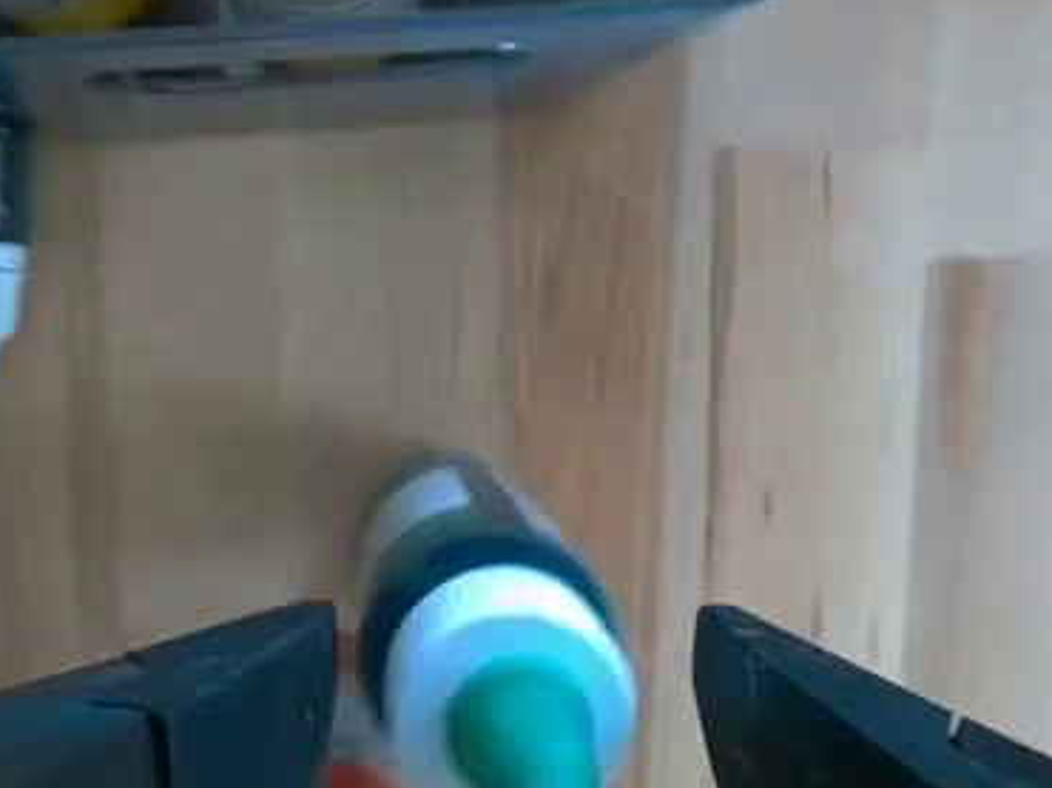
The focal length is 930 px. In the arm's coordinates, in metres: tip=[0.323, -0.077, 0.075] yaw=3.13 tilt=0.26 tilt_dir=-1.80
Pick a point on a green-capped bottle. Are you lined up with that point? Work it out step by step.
Green-capped bottle: pixel (493, 689)
Spot straight below the gripper: (529, 639)
Error right in the picture ≈ -0.006 m
Error up in the picture ≈ -0.001 m
Picture right, in the arm's axes = (cos(yaw), sin(yaw)) = (cos(3.13), sin(3.13)) = (-1.000, 0.012)
Picture up, in the arm's axes = (-sin(yaw), cos(yaw)) = (-0.012, -1.000)
Move = error right × picture right + error up × picture up = -0.006 × (-1.000, 0.012) + (-0.001) × (-0.012, -1.000) = (0.006, 0.001) m
Target = tip + move = (0.323, -0.077) + (0.006, 0.001) = (0.329, -0.076) m
Distance to move = √(0.006² + 0.001²) = 0.006 m
Lined up (within 0.02 m)? 0.006 < 0.02, so yes
